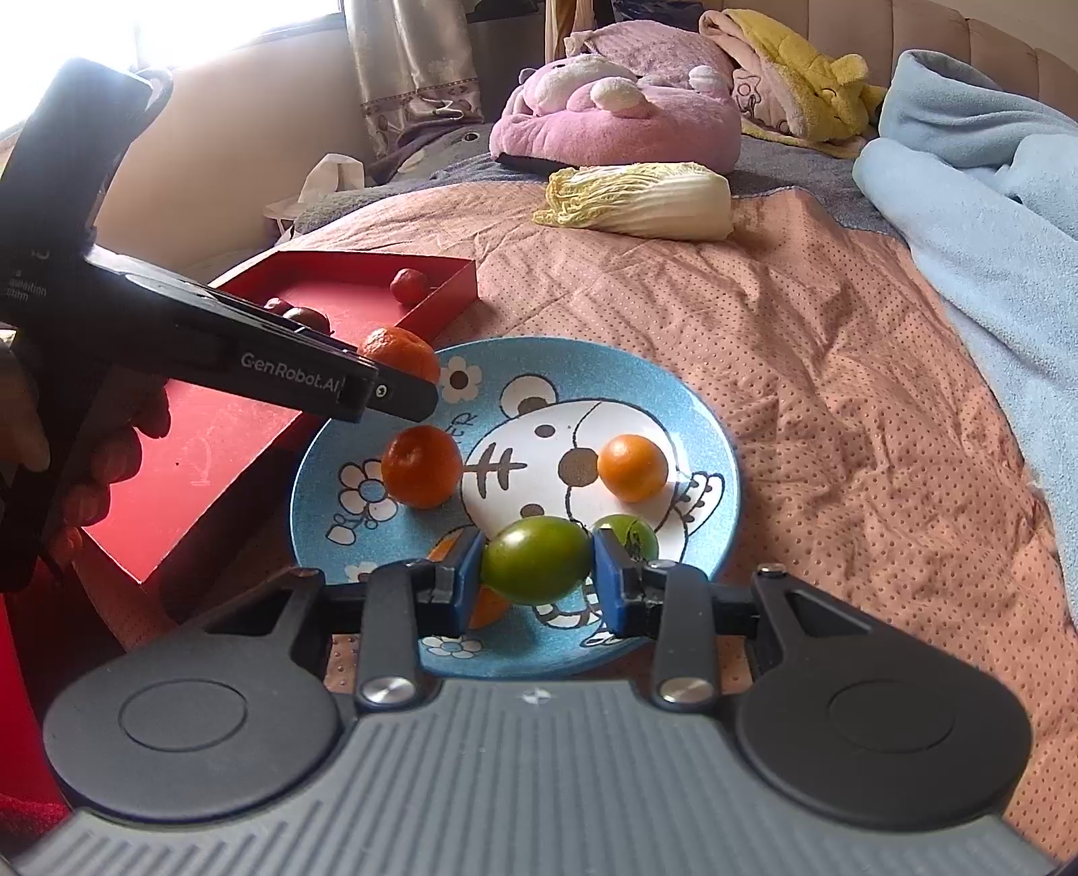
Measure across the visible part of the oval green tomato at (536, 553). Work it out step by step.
True span: about 2.4 cm
Edge pixels: (536, 516), (536, 604)
Span in the image = 604 - 516 = 88 px
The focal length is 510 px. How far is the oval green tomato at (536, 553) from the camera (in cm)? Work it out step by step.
Distance = focal length * true span / span in the image = 510 * 2.4 / 88 = 13.9 cm
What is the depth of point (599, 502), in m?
0.234
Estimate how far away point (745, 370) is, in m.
0.277
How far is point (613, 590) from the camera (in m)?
0.103
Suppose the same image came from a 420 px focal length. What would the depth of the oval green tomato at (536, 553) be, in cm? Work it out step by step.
Distance = focal length * true span / span in the image = 420 * 2.4 / 88 = 11.5 cm
